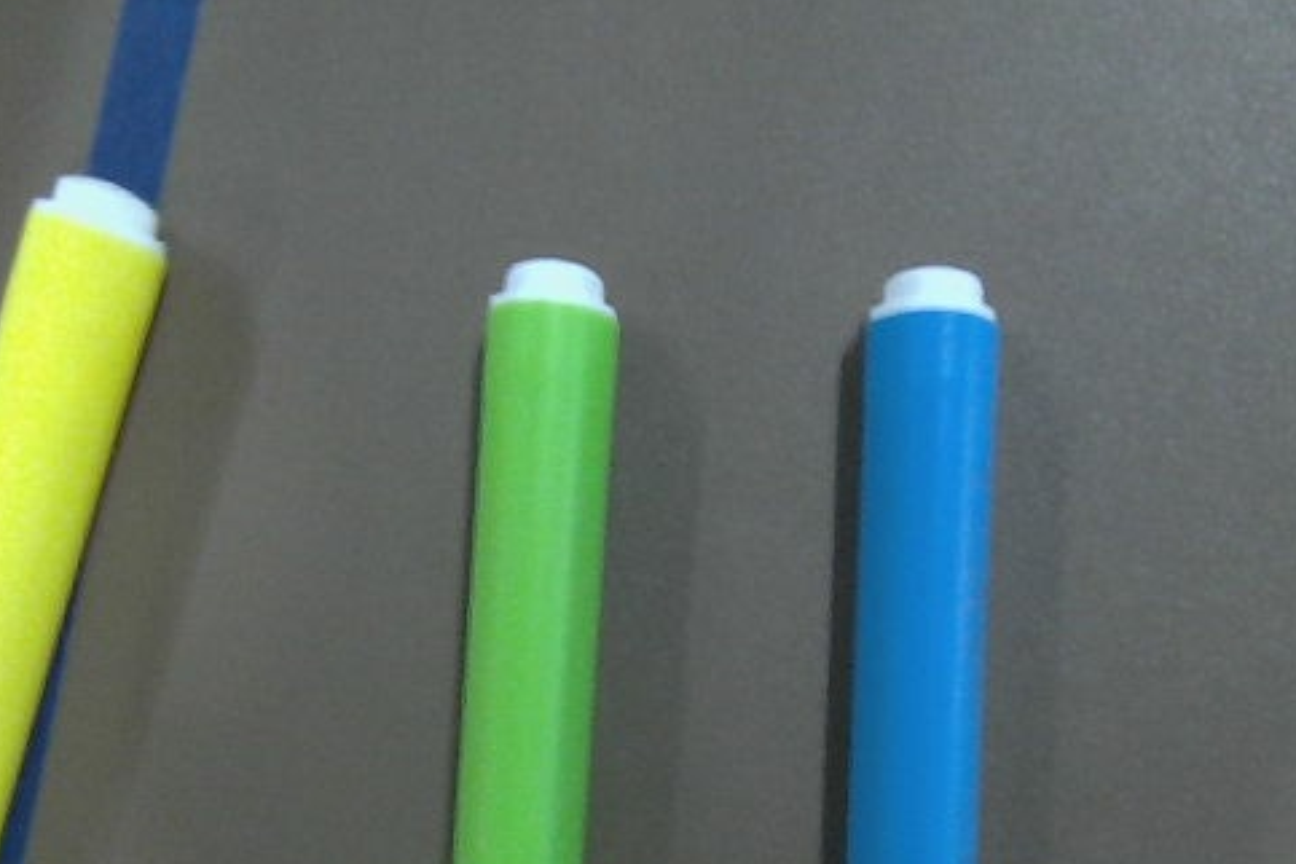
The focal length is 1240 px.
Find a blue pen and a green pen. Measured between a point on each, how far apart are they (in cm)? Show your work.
Blue pen: at (921, 731), depth ~ 14.3 cm
Green pen: at (532, 707), depth ~ 14.5 cm
Gap across the image ~ 4.5 cm
Depth gap = 14.5 - 14.3 = 0.2 cm
Straight-line distance = sqrt(gap across the image**2 + depth gap**2) = sqrt(4.5**2 + 0.2**2) = 4.5 cm
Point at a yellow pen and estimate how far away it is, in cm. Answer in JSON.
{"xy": [4, 599], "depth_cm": 14.6}
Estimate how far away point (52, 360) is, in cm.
14.6
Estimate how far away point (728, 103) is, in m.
0.156
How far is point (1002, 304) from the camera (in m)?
0.155
